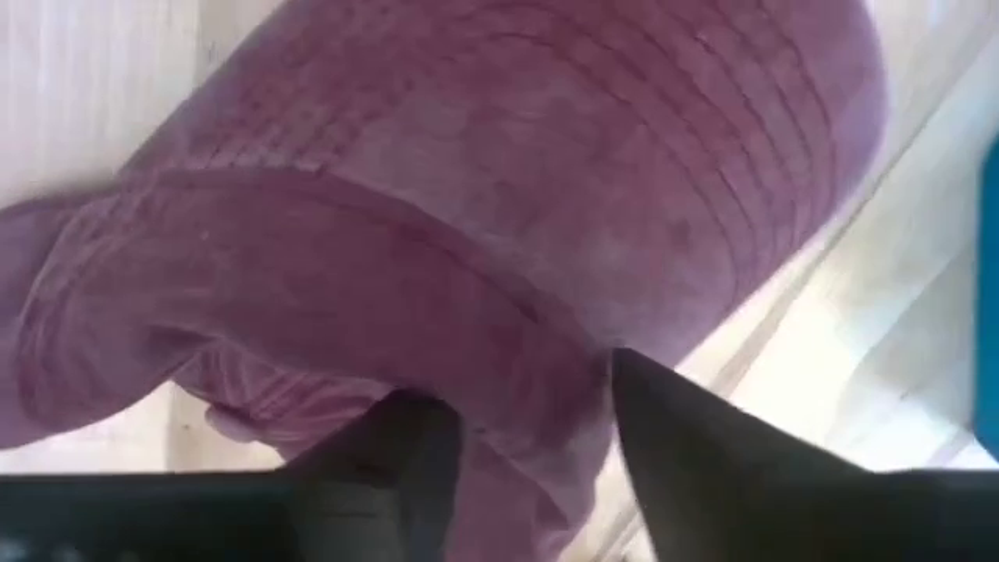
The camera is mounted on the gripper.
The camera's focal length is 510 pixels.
Input: Check the wrist cam and decide if the hand goes up or down to aim at the maroon hat at x=515, y=172.
Output: Head up to aim at the maroon hat at x=515, y=172.
Input: How much further along its pointing direction must the tool tip go to reach the level of the maroon hat at x=515, y=172 (centimeters)?
Output: Around 1.3 centimeters forward.
Input: teleop check: sideways distance from claw to the maroon hat at x=515, y=172 (centimeters)?
Output: Just about 0.6 centimeters left.
